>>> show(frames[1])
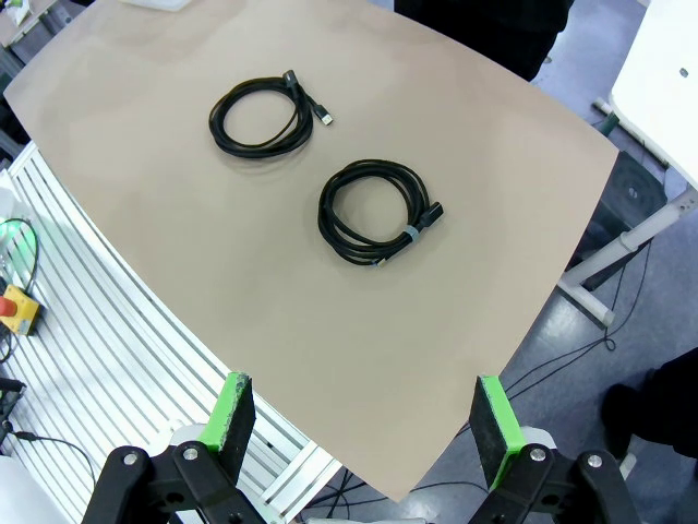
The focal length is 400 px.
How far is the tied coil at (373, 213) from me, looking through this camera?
about 482 millimeters
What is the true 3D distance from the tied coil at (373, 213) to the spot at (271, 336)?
about 193 millimeters
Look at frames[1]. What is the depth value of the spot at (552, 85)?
about 1630 millimeters
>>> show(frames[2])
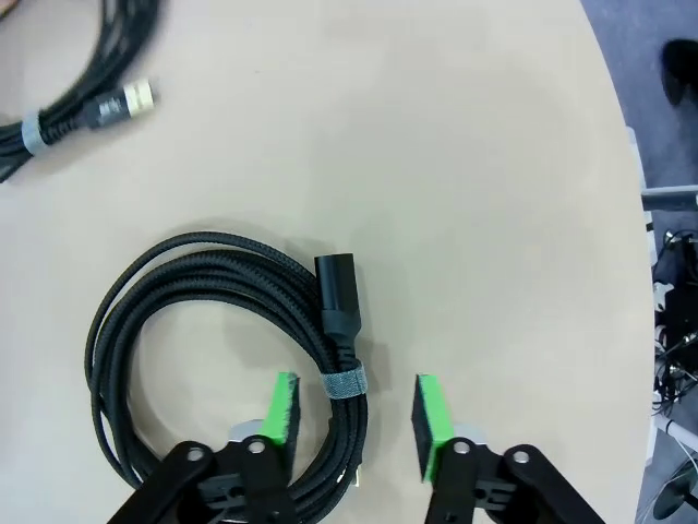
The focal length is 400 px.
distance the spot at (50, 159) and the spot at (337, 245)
about 152 millimeters
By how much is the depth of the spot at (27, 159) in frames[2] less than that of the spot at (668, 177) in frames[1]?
1313 millimeters
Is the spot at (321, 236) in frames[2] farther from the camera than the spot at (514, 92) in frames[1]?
no
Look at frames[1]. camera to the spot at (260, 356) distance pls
about 438 millimeters
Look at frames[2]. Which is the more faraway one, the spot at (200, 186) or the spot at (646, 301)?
the spot at (646, 301)
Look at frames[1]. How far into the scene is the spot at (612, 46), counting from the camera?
about 1736 millimeters
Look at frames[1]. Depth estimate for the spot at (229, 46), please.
about 582 millimeters
